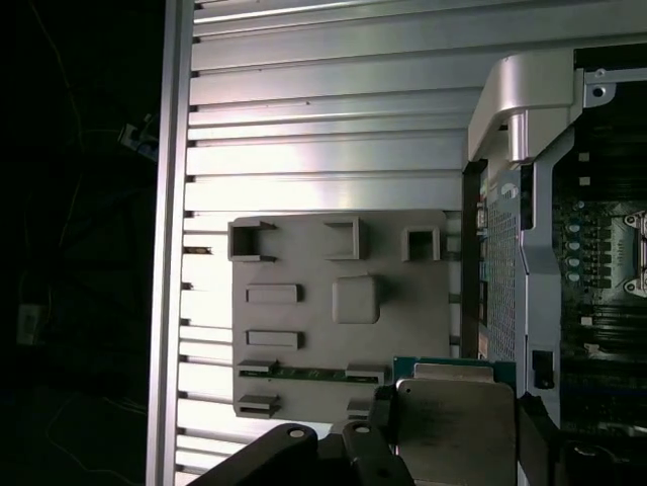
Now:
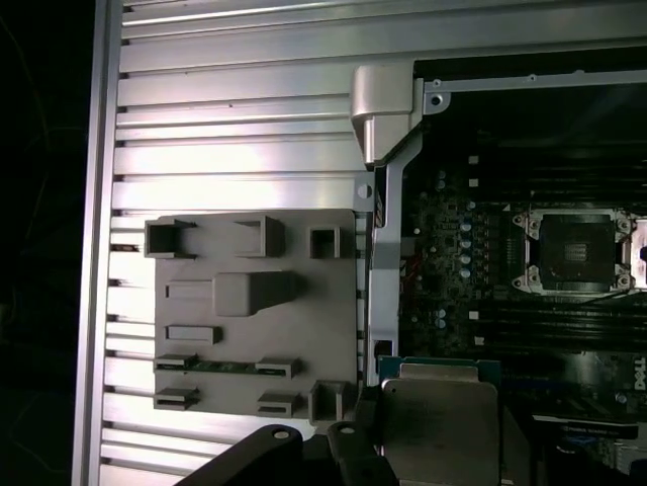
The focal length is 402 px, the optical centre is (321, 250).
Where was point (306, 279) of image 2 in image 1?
[395, 284]
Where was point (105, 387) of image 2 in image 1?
[178, 393]
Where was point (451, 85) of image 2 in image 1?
[617, 75]
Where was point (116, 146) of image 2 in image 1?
[188, 146]
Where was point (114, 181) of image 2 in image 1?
[186, 182]
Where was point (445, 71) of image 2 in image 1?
[611, 60]
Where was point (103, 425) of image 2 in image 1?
[177, 432]
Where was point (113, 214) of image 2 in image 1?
[185, 215]
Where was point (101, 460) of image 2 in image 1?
[175, 467]
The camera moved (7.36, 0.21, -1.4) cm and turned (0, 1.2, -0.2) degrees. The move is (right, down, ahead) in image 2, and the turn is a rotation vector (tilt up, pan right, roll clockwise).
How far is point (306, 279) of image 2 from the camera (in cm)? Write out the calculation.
In image 1: (395, 284)
Lens distortion: small
With the camera's turn undone = (395, 284) rotated by (0, -1.2, 0.2) degrees = (386, 284)
Shift in x = 386 - 306 = 80 px
Pixels from centre = 386 - 321 = 65 px
Depth = (focal length · move right - pixels from centre · move ahead) / shift = (402 · 7.36 - 65 · (-1.4)) / 80 = (2958.72 - (-91)) / 80 = 3049.72 / 80 = 38.1 cm
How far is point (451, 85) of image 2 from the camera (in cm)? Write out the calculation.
In image 1: (617, 75)
Lens distortion: small
With the camera's turn undone = (617, 75) rotated by (0, -1.2, 0.2) degrees = (605, 79)
Shift in x = 605 - 451 = 154 px
Pixels from centre = 605 - 321 = 284 px
Depth = (focal length · move right - pixels from centre · move ahead) / shift = (402 · 7.36 - 284 · (-1.4)) / 154 = (2958.72 - (-397.6)) / 154 = 3356.32 / 154 = 21.8 cm
